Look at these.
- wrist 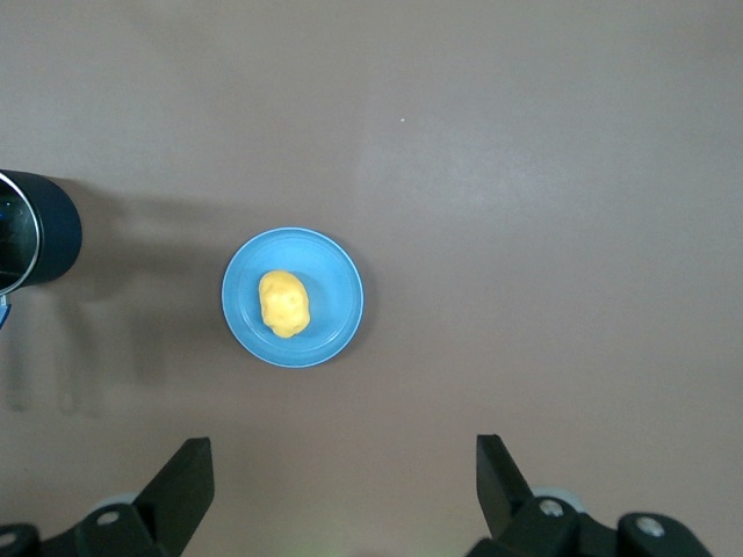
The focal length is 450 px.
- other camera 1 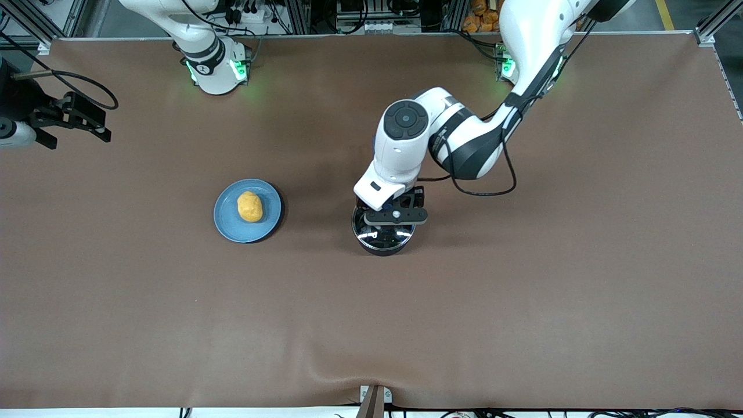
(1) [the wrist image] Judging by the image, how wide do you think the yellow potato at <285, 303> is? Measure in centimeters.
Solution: That'd be about 6.5 centimeters.
